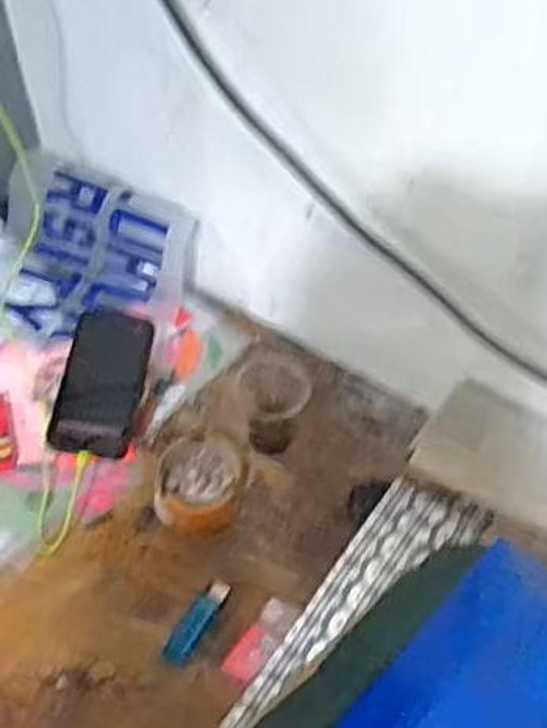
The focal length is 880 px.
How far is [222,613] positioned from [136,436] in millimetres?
211

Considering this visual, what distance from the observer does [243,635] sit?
0.755 m

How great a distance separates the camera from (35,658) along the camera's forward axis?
2.452 feet

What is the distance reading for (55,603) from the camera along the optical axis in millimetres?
782

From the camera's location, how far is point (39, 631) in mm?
763

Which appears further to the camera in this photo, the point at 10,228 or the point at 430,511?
the point at 10,228

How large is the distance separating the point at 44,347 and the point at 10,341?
0.040 metres

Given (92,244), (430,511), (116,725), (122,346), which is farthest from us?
(92,244)

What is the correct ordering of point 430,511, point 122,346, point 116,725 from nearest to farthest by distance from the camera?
point 116,725 < point 430,511 < point 122,346

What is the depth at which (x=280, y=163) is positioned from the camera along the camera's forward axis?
80.8 centimetres

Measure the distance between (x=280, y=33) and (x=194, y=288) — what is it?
35.0 centimetres

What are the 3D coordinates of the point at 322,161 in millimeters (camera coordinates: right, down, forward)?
(40, -166, 769)

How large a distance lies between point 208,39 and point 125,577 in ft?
1.562

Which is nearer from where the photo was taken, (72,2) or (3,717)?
(3,717)

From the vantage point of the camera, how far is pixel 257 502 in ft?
2.787

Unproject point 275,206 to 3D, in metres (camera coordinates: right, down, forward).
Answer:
(0.001, -0.143, 0.850)

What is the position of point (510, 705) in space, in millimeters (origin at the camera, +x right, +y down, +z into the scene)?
(142, 205, 513)

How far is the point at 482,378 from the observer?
2.768 ft

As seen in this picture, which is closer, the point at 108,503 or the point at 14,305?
the point at 108,503

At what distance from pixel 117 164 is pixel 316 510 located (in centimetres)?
42.5

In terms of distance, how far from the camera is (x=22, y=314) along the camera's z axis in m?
0.959

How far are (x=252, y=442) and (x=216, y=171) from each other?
266mm

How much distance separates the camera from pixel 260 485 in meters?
0.860
